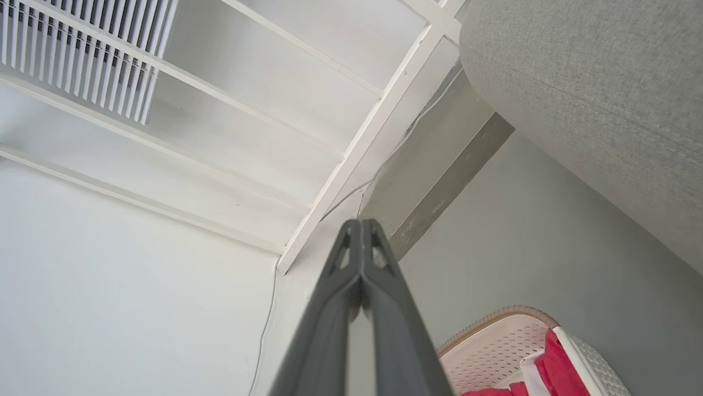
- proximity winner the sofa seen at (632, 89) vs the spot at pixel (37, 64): The sofa seen at (632, 89).
